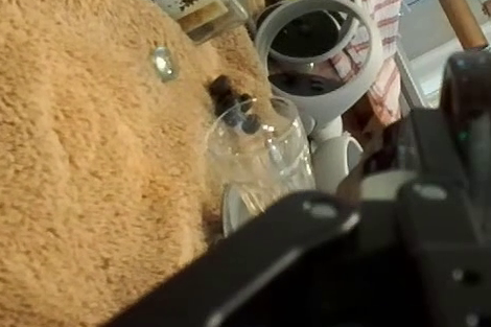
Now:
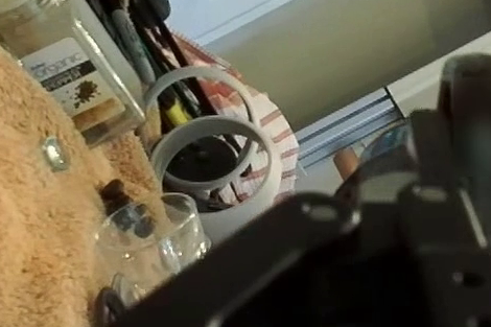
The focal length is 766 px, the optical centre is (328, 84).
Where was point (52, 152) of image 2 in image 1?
[161, 63]
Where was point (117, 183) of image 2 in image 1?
[224, 78]
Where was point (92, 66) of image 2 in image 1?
out of view
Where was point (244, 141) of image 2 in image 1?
[345, 16]
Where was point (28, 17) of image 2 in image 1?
out of view
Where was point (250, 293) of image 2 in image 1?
on the gripper
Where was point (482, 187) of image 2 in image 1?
on the gripper
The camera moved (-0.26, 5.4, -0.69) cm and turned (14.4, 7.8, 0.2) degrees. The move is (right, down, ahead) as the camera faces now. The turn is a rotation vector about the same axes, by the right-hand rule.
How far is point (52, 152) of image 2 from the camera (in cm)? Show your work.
Same point in image 1: (161, 63)
Lens distortion: small
Without the rotation = (161, 63) rotated by (-14.4, -7.8, -0.2) degrees = (41, 263)
Shift in y = 263 - 152 = 111 px
Pixels from centre = 263 - 84 = 179 px
Depth = (focal length × move down - pixels from centre × move ahead) / shift = (766 × 5.4 - 179 × (-0.69)) / 111 = (4136.4 - (-123.51)) / 111 = 4259.91 / 111 = 38.4 cm
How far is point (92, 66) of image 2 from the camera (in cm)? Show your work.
Same point in image 1: out of view, so can't triangulate
Depth ≈ 40.8 cm
